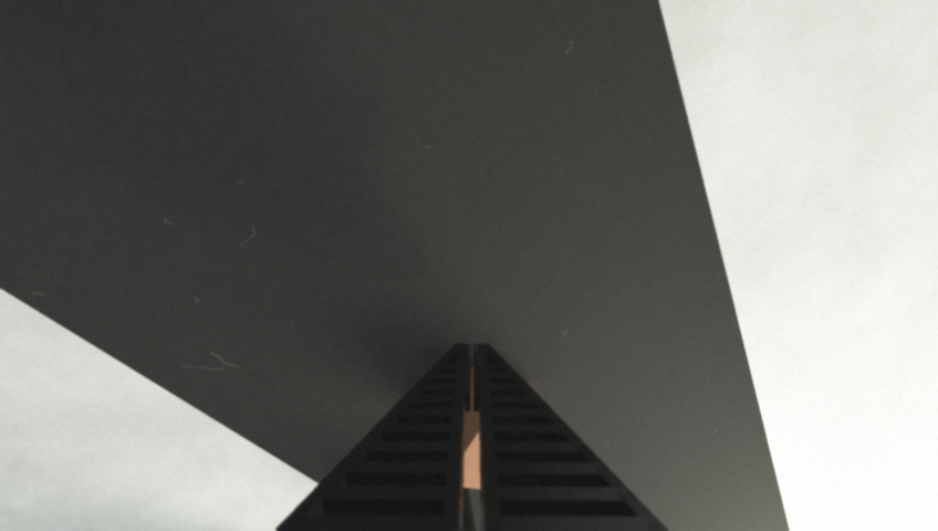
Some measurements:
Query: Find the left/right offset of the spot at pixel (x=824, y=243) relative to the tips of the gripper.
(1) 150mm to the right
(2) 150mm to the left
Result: (1) 150mm to the right
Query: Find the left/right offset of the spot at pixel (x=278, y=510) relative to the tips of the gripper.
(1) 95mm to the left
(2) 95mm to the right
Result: (1) 95mm to the left
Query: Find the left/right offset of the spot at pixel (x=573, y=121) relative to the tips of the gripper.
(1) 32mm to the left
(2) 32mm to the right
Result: (2) 32mm to the right
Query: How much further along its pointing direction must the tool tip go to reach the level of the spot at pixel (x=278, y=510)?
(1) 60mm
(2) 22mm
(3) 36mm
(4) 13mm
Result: (3) 36mm
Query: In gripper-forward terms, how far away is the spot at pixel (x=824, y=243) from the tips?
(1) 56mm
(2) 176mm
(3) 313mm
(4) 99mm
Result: (1) 56mm
